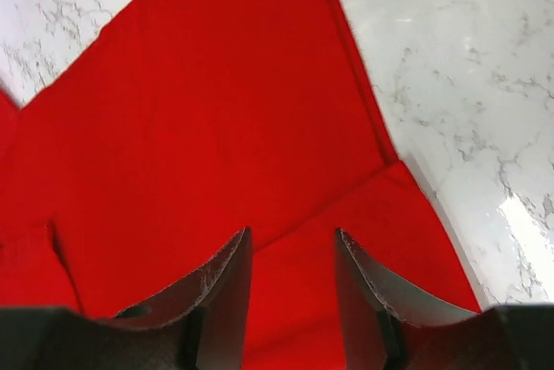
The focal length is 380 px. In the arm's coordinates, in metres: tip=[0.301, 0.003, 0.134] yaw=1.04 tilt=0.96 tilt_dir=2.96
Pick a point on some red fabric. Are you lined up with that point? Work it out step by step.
Red fabric: pixel (202, 120)
Spot straight below the gripper: (372, 219)
Gap right in the image ≈ -0.144 m
Gap up in the image ≈ 0.081 m
Image right, in the arm's axes = (cos(yaw), sin(yaw)) = (cos(1.04), sin(1.04)) = (0.506, 0.862)
Image up, in the arm's axes = (-sin(yaw), cos(yaw)) = (-0.862, 0.506)
Move = gap right * image right + gap up * image up = -0.144 * (0.506, 0.862) + 0.081 * (-0.862, 0.506) = (-0.143, -0.083) m
Target = tip + move = (0.301, 0.003) + (-0.143, -0.083) = (0.158, -0.080) m
Distance to move = sqrt((-0.143)^2 + (-0.083)^2) = 0.165 m
Lined up (within 0.02 m)? 0.165 >= 0.02, so no
